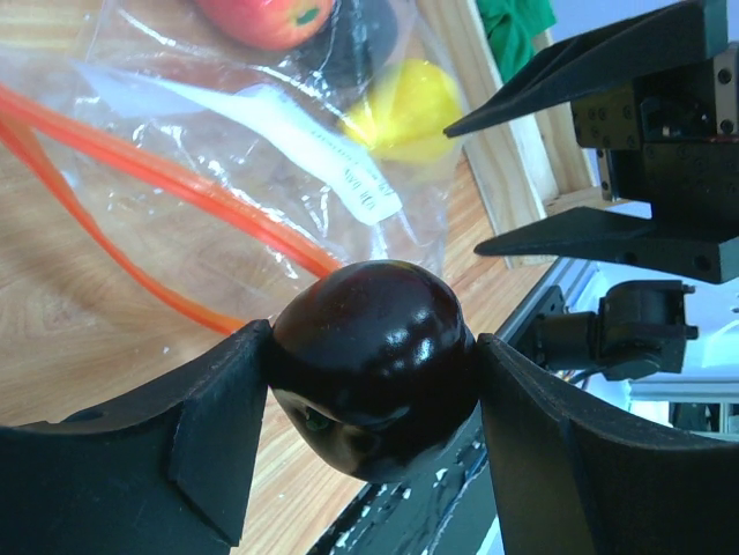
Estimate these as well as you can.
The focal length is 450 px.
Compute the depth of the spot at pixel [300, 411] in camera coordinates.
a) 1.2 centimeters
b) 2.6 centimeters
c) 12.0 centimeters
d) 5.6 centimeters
c
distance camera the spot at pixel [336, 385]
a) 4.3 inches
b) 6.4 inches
a
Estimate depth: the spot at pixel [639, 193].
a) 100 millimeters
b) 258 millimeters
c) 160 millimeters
b
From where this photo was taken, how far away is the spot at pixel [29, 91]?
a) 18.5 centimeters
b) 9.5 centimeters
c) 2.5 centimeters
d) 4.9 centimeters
a
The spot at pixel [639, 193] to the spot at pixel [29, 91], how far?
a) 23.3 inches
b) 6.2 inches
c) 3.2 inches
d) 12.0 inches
d
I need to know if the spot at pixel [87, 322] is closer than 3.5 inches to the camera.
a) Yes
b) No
b
